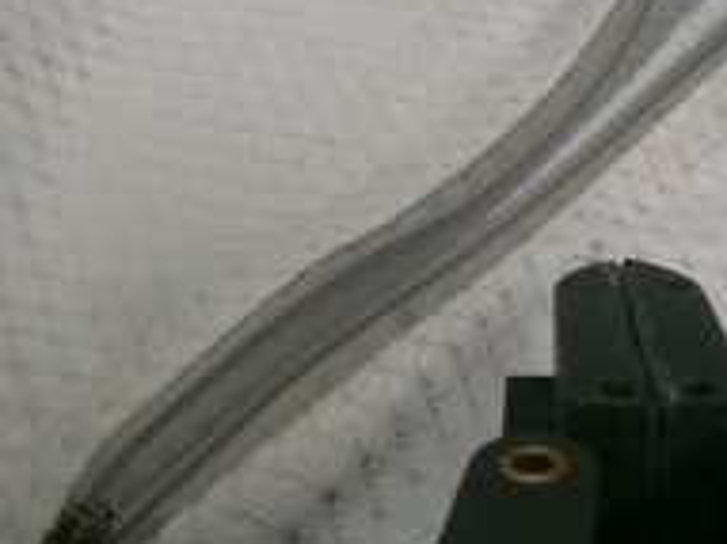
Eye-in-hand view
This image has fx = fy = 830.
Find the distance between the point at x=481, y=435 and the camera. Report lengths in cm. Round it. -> Estimated at 10 centimetres.
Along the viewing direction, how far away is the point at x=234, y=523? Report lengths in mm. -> Roughly 107 millimetres.
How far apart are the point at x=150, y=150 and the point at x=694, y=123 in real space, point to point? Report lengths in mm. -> Looks like 95 millimetres.
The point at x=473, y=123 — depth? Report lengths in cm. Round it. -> 15 centimetres from the camera.
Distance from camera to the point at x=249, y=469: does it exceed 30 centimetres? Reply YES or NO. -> NO.
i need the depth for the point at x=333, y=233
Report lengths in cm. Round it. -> 14 centimetres, roughly.
